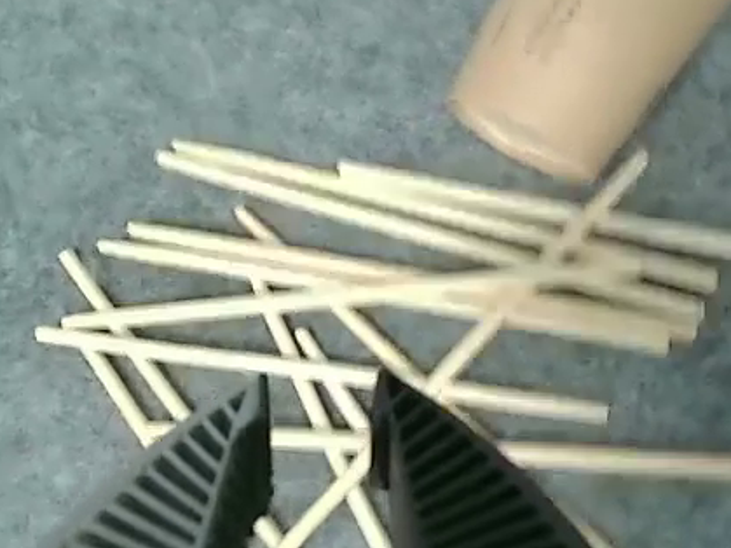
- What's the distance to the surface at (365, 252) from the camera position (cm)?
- 27.3 cm
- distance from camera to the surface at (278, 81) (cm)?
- 29.0 cm
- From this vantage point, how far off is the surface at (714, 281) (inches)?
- 10.2 in
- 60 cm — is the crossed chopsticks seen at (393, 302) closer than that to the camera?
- Yes
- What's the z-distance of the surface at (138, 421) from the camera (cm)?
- 27.1 cm
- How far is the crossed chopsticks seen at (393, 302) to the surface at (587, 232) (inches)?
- 2.7 in
